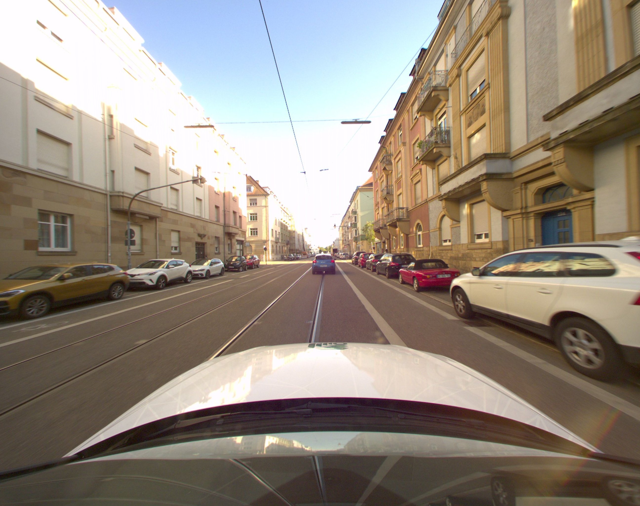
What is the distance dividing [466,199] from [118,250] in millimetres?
19962

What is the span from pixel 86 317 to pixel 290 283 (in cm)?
754

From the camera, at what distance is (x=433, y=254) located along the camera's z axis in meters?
16.8

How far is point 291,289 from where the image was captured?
1023 centimetres

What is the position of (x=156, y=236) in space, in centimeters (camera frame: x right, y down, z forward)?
(-1231, -109, 1756)

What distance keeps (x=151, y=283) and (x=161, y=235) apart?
25.9 ft

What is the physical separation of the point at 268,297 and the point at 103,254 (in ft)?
38.5

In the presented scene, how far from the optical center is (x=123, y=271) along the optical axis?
10.1 m

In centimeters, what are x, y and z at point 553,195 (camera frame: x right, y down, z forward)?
(840, -203, 877)

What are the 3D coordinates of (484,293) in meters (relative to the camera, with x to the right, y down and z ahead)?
(3.27, 0.84, 4.89)

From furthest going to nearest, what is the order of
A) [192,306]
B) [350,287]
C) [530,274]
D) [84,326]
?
1. [350,287]
2. [192,306]
3. [84,326]
4. [530,274]

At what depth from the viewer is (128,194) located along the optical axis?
14466 millimetres

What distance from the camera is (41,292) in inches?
286

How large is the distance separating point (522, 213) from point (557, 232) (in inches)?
47.9

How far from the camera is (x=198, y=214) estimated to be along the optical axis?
23.9 metres

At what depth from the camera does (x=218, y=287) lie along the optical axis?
1197cm

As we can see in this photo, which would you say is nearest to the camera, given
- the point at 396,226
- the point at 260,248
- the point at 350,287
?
the point at 350,287

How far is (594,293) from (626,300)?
0.30 metres

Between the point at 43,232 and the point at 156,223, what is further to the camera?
the point at 156,223

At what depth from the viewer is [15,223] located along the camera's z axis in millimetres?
9694

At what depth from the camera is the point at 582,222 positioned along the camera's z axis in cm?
693

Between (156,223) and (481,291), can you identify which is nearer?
(481,291)

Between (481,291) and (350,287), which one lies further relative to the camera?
(350,287)
